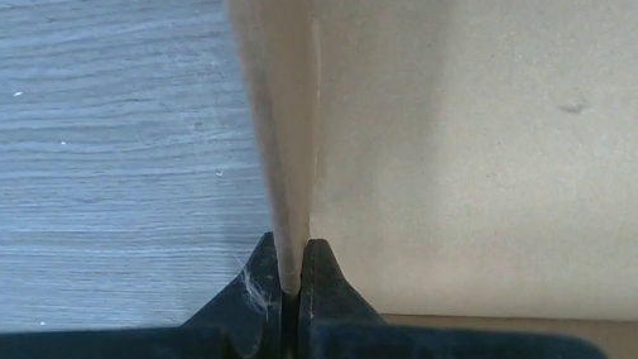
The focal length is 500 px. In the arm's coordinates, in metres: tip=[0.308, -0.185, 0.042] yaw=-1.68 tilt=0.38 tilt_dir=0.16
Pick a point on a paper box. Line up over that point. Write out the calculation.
Paper box: at (270, 71)
Where the gripper would land: (296, 199)
Offset right in the picture: about -0.007 m
Offset up in the picture: about 0.047 m
Picture right, in the arm's axes = (cos(yaw), sin(yaw)) = (cos(-1.68), sin(-1.68)) = (-0.109, -0.994)
Picture up, in the arm's axes = (-sin(yaw), cos(yaw)) = (0.994, -0.109)
Move = offset right * picture right + offset up * picture up = -0.007 * (-0.109, -0.994) + 0.047 * (0.994, -0.109) = (0.047, 0.002) m
Goal = tip + move = (0.308, -0.185) + (0.047, 0.002) = (0.355, -0.183) m
Distance to move = sqrt(0.047^2 + 0.002^2) = 0.047 m
Lined up before moving (within 0.02 m)? 0.047 >= 0.02, so no
